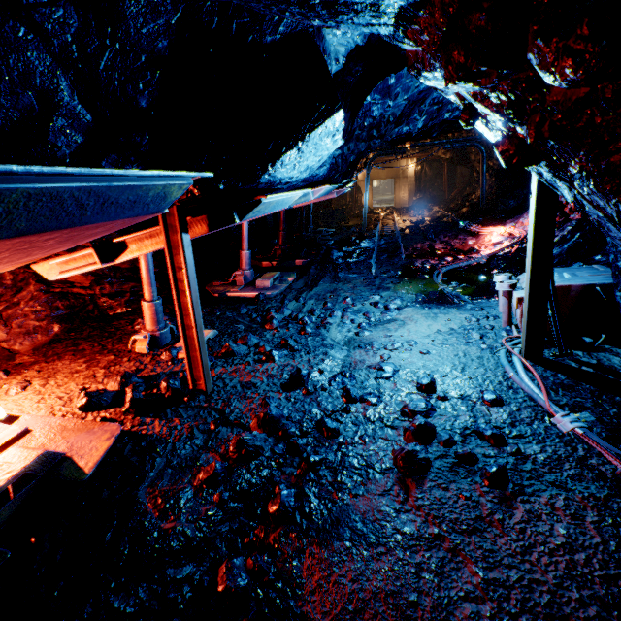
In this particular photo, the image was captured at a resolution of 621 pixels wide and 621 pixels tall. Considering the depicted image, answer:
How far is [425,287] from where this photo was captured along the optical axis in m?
7.07

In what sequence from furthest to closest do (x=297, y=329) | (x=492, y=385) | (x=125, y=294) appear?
(x=125, y=294) → (x=297, y=329) → (x=492, y=385)

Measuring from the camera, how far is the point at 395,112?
6434 millimetres

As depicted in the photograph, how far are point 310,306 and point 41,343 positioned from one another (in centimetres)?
463

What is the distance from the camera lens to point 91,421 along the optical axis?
3035 millimetres

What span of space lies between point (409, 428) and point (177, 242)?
274 cm

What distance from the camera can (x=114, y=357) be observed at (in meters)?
4.46

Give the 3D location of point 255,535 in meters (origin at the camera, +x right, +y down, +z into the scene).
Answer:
(-0.38, 1.58, 2.18)

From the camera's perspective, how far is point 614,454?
97.6 inches

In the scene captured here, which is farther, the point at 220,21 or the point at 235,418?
the point at 235,418

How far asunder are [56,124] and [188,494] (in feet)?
8.53

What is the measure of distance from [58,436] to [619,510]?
177 inches

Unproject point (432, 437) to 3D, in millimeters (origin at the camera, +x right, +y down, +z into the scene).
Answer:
(1094, 1137, 2789)

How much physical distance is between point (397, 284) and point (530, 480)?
207 inches

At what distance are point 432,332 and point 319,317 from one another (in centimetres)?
196

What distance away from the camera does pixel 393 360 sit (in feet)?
13.4

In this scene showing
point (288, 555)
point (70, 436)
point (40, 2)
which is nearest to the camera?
point (40, 2)

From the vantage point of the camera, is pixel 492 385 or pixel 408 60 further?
pixel 492 385

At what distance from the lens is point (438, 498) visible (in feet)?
7.51

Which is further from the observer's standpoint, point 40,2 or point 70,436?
point 70,436

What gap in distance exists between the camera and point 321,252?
454 inches

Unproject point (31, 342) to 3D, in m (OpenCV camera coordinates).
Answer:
(-4.49, 0.51, 5.00)

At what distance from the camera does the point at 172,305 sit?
6426 millimetres
